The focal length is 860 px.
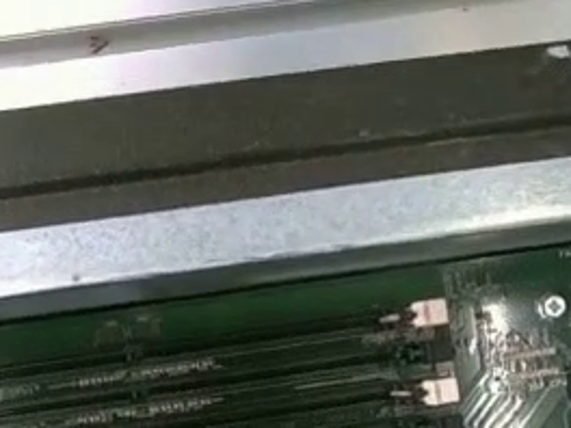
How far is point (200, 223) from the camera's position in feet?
0.289

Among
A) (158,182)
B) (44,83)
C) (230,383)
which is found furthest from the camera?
(44,83)

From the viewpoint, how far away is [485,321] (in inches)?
9.58

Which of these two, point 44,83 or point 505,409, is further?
point 44,83

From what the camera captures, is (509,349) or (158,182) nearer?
(158,182)

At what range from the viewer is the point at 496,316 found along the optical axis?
24.4 centimetres

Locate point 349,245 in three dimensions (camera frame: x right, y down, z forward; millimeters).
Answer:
(6, 3, 90)

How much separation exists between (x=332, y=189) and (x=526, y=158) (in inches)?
0.82

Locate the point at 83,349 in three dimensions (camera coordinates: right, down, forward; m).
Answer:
(-0.055, 0.036, 0.227)

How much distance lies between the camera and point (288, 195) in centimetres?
9.0

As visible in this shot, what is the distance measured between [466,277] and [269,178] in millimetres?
165

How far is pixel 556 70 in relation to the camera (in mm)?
94

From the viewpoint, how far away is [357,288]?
23.9 cm

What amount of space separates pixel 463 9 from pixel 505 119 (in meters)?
0.202

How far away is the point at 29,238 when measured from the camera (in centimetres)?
8.6

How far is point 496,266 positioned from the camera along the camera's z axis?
0.247 metres

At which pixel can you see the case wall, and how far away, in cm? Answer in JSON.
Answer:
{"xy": [180, 230], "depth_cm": 8.8}
